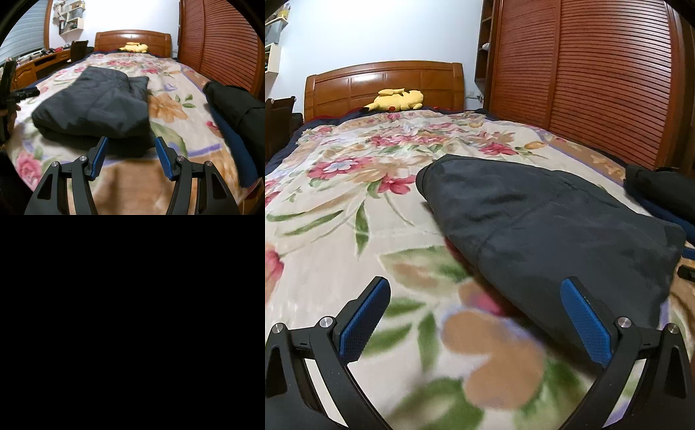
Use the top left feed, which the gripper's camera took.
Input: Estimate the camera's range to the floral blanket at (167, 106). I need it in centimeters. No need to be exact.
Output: About 28 cm.
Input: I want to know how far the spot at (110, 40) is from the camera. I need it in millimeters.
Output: About 1569 mm.
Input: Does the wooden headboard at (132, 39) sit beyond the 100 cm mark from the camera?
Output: Yes.
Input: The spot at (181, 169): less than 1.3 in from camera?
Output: No.
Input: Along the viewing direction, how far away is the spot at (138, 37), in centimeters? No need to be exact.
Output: About 151 cm.
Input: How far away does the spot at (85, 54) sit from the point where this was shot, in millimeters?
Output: About 1387 mm.
